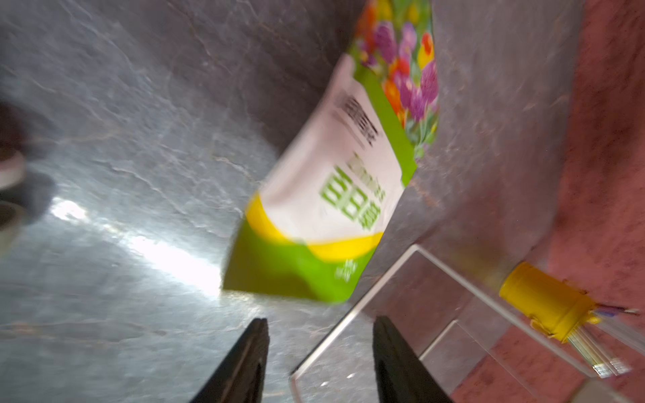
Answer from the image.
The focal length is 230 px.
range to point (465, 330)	0.491 m
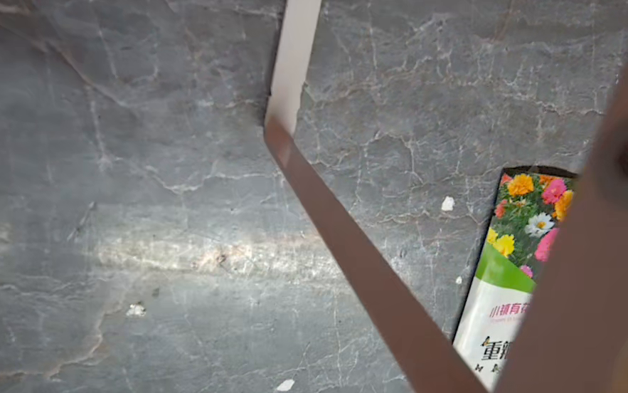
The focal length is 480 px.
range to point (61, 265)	0.190 m
